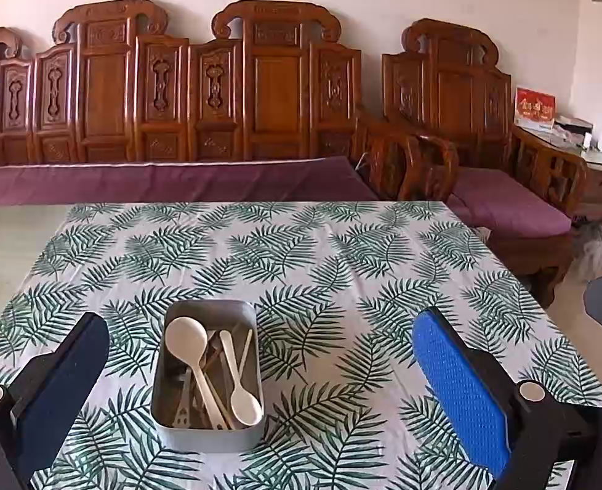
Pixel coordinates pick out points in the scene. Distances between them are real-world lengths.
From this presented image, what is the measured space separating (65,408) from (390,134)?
1.166 m

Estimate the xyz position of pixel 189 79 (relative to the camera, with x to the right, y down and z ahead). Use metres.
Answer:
(-0.429, -0.644, 1.335)

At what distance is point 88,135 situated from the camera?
4.367 feet

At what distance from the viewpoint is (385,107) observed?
150.3 cm

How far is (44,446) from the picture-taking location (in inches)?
2.54

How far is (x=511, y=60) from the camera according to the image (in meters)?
1.522

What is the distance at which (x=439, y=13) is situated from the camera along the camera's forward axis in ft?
4.564

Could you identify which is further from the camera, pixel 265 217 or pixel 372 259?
pixel 265 217

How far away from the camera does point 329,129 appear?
1.486m

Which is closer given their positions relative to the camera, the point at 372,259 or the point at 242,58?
the point at 372,259

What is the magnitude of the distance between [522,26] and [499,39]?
7.57 inches

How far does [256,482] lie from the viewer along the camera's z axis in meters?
0.345

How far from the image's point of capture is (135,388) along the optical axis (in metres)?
0.427

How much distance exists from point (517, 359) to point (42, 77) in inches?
71.80

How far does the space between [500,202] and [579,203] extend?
0.413 metres

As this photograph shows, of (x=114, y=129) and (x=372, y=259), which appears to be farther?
(x=114, y=129)

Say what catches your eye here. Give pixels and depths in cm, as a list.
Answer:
- grey metal box (208, 435): 34.4 cm
- armchair (466, 133): 157.0 cm
- leaf-print tablecloth (324, 281): 66.0 cm
- large white spoon (184, 336): 46.4 cm
- carved wooden sofa (164, 108): 135.3 cm
- smaller white spoon (245, 407): 39.6 cm

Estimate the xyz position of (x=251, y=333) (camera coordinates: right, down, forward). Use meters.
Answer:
(-0.068, 0.125, 0.524)
